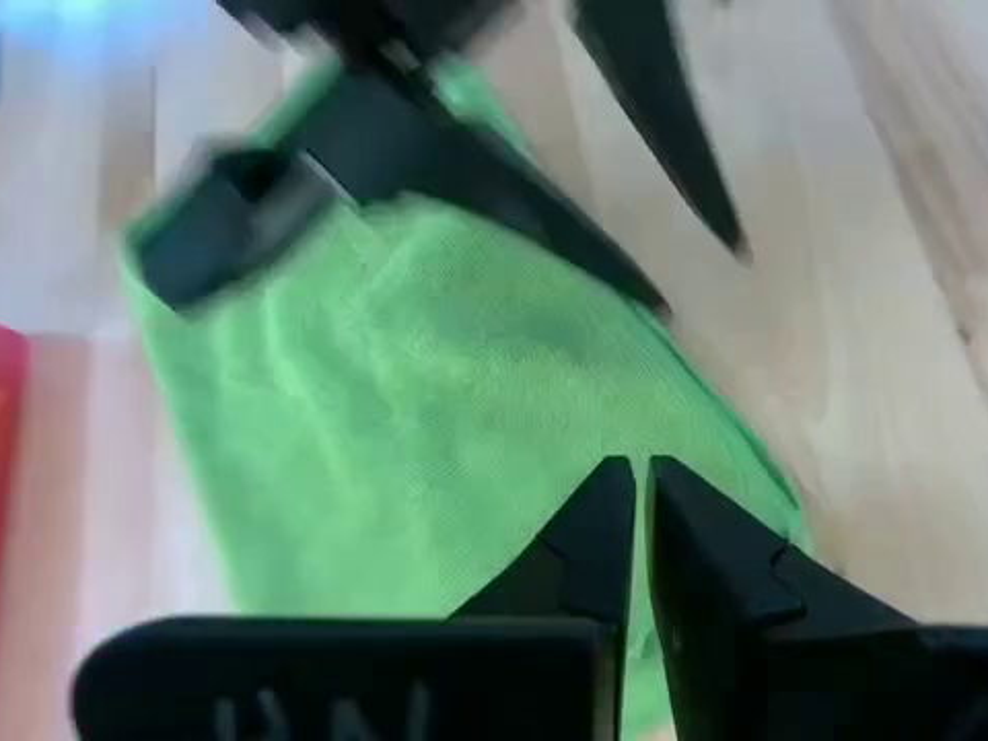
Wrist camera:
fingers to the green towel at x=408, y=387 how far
16.5 centimeters
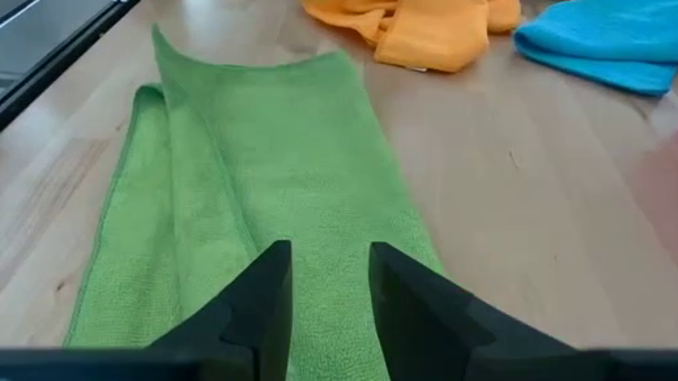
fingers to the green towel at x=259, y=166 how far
19.5 centimeters
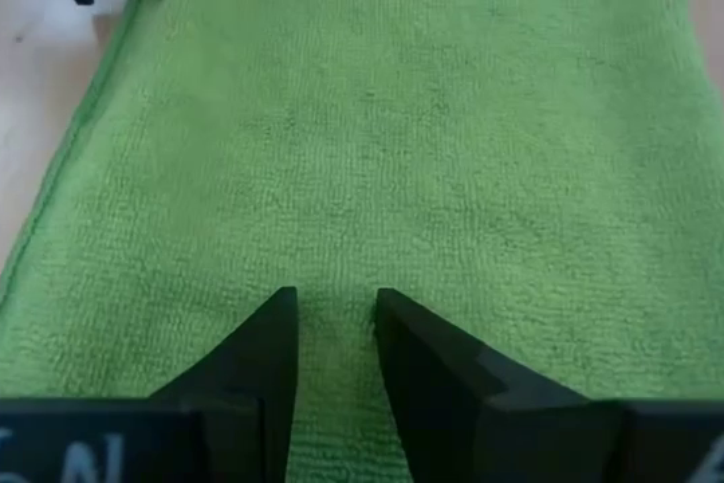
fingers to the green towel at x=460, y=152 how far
6.1 centimeters
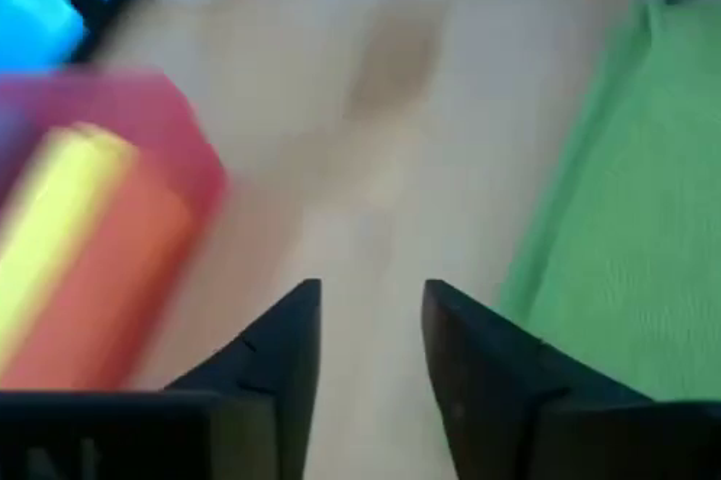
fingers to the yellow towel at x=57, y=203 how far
14.4 centimeters
